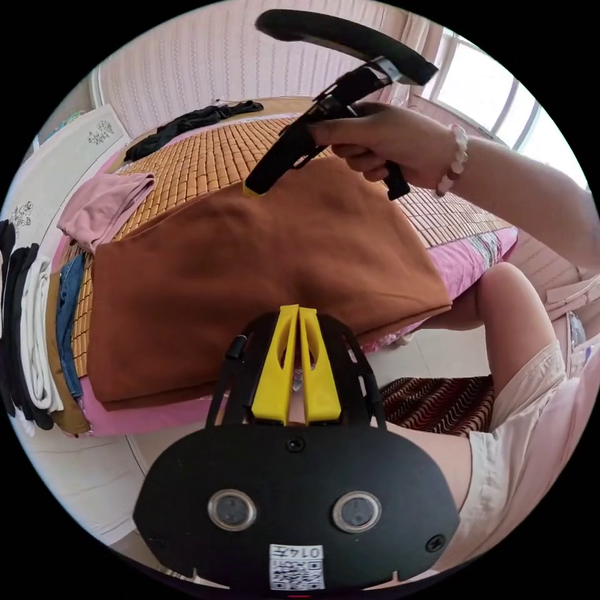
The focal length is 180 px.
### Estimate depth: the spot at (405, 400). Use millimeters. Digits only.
453

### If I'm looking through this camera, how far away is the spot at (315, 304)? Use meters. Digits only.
0.184

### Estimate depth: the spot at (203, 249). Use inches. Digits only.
7.8

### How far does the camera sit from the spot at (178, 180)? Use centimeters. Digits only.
31.2

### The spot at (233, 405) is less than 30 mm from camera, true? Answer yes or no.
No.

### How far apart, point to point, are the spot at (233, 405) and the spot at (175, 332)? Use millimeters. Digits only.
159

